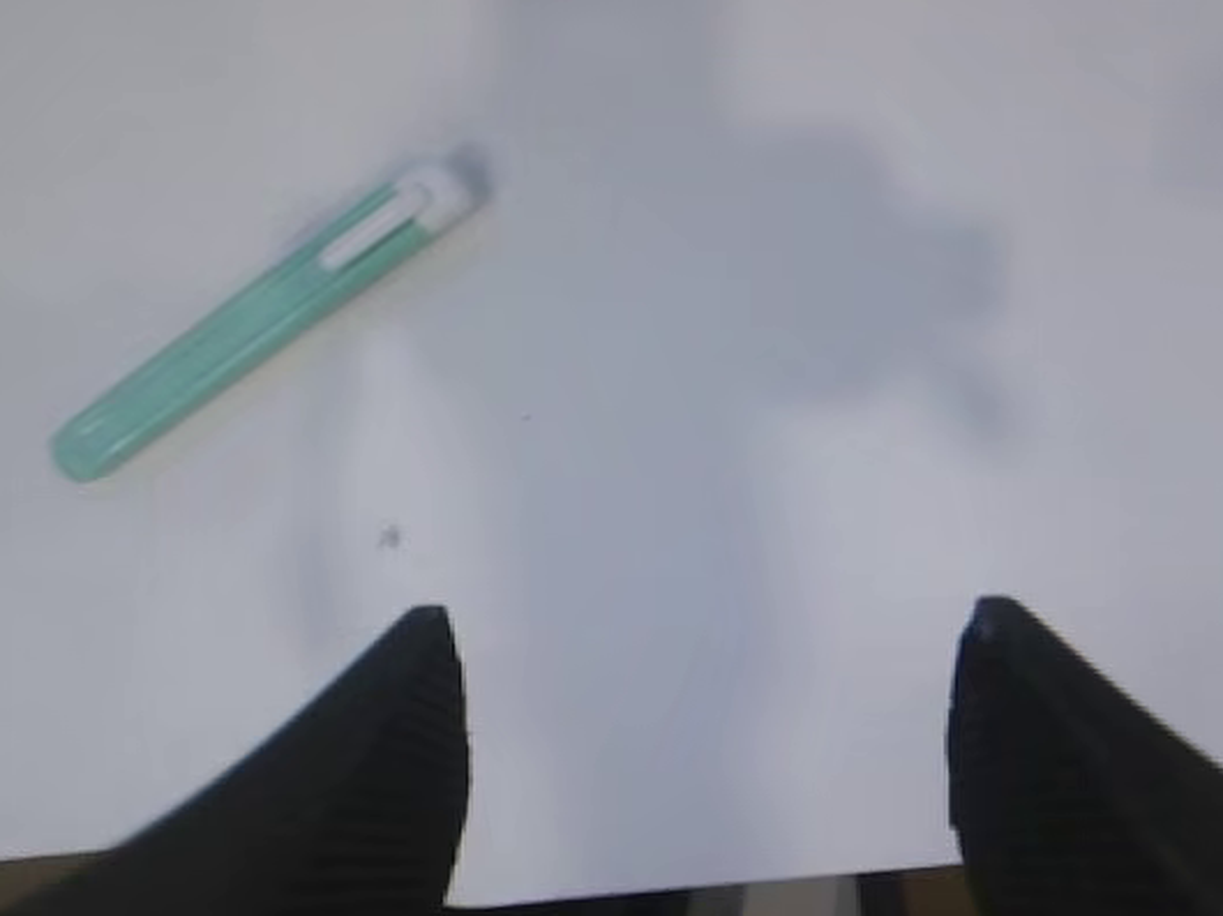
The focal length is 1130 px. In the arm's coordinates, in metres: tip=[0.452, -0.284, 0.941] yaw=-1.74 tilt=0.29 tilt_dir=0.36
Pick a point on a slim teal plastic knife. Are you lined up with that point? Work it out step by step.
Slim teal plastic knife: pixel (391, 222)
Where the gripper would land: (783, 397)
Error right in the image: about -0.090 m
Error up in the image: about 0.039 m
Image right, in the arm's axes = (cos(yaw), sin(yaw)) = (cos(-1.74), sin(-1.74)) = (-0.168, -0.986)
Image up, in the arm's axes = (-sin(yaw), cos(yaw)) = (0.986, -0.168)
Move = error right * image right + error up * image up = -0.090 * (-0.168, -0.986) + 0.039 * (0.986, -0.168) = (0.054, 0.082) m
Target = tip + move = (0.452, -0.284) + (0.054, 0.082) = (0.506, -0.202) m
Length of the move = sqrt(0.054^2 + 0.082^2) = 0.098 m
Lined up (within 0.02 m)? 0.098 >= 0.02, so no
